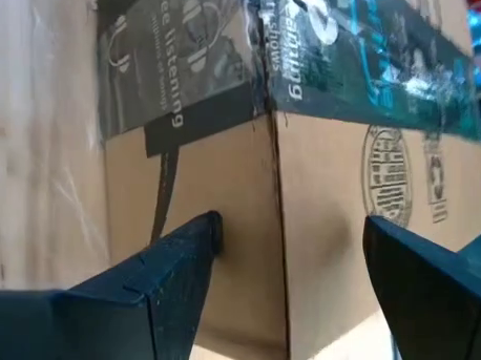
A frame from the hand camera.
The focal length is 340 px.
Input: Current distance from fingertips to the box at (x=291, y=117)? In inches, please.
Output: It measures 1.5 inches.
